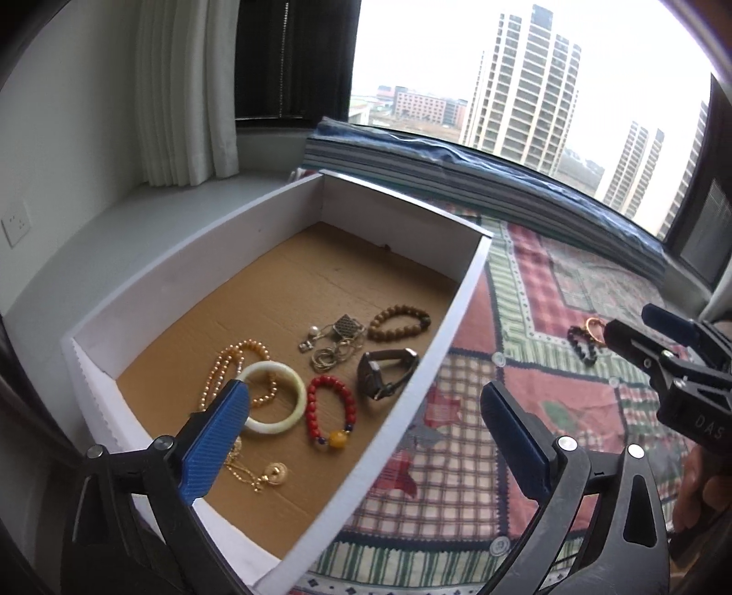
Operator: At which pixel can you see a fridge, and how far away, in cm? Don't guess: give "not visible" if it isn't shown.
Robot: not visible
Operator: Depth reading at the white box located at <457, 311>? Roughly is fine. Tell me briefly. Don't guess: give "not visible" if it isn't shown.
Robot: In this image, the depth of the white box located at <457, 311> is roughly 26 centimeters.
